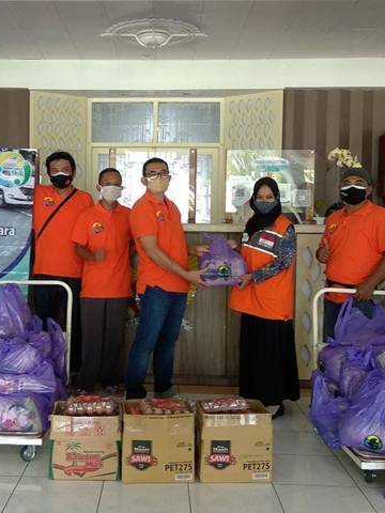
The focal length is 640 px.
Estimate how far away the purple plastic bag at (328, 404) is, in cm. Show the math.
Edges: (316, 370), (336, 448)
Real span ≈ 38.3 cm
Span in the image = sqrt((336 - 316)^2 + (448 - 370)^2) = 81 px
Distance = focal length * real span / span in the image = 640 * 38.3 / 81 = 302.6 cm
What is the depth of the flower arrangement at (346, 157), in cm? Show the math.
Edges: (327, 157), (361, 164)
Real span ≈ 30.5 cm
Span in the image = sqrt((361 - 327)^2 + (164 - 157)^2) = 35 px
Distance = focal length * real span / span in the image = 640 * 30.5 / 35 = 557.7 cm
